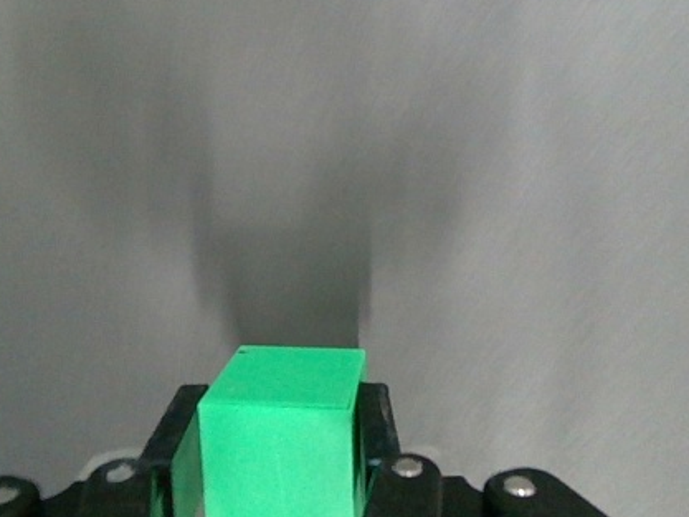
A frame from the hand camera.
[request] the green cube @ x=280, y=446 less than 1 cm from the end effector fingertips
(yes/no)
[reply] No
